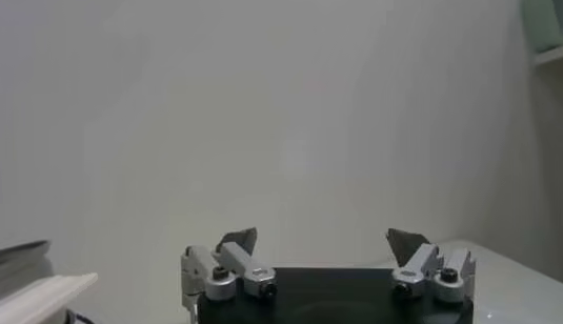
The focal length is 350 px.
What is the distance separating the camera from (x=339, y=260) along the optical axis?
2.003ft

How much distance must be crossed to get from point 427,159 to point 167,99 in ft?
1.53

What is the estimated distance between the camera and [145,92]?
1.914ft

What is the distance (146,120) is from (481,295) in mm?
557

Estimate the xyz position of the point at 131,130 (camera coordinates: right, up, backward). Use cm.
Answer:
(-24.7, 5.1, -58.5)

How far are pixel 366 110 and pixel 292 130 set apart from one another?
0.14 meters

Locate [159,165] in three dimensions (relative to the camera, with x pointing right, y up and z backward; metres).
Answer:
(-0.201, -0.006, -0.588)

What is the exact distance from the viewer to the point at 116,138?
1.919 feet

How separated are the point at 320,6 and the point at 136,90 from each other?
342 millimetres

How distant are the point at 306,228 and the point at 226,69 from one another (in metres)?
0.30

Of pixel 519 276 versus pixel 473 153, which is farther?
pixel 473 153

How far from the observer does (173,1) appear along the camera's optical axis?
580 millimetres

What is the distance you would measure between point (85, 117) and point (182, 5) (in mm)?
243

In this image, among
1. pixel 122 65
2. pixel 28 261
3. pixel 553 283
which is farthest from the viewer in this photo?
pixel 122 65

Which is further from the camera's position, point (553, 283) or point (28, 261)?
point (553, 283)

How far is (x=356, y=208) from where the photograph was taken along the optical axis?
0.61m

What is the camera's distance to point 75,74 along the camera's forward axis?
57.9 centimetres

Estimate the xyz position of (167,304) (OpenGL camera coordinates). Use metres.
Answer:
(-0.190, -0.240, -0.600)

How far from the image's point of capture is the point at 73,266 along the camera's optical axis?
23.29 inches

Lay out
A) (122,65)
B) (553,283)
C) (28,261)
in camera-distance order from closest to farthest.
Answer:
(28,261)
(553,283)
(122,65)

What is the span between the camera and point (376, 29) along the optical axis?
593 mm

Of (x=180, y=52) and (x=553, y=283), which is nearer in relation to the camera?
(x=553, y=283)

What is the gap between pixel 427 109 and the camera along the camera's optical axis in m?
0.60
